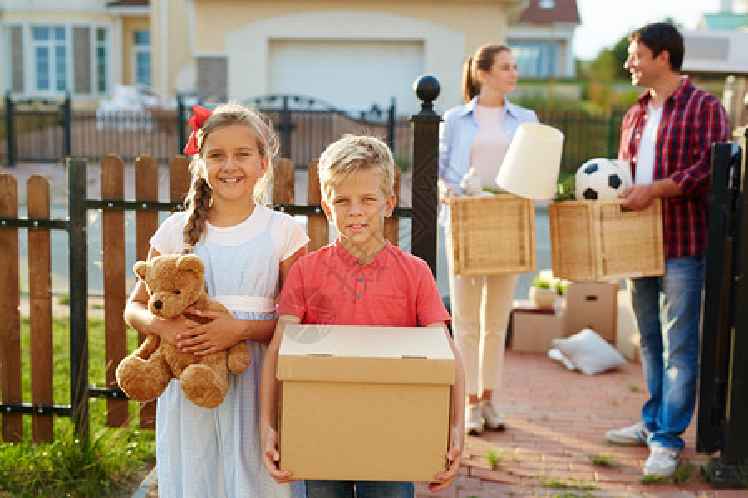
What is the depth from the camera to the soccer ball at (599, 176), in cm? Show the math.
Opposite edges: (574, 179), (631, 179)
Actual size across the view ~ 27.6 cm
Apparent size = 631 - 574 = 57 px
Focal length ~ 860 px
Distance = focal length * actual size / apparent size = 860 * 27.6 / 57 = 416.4 cm
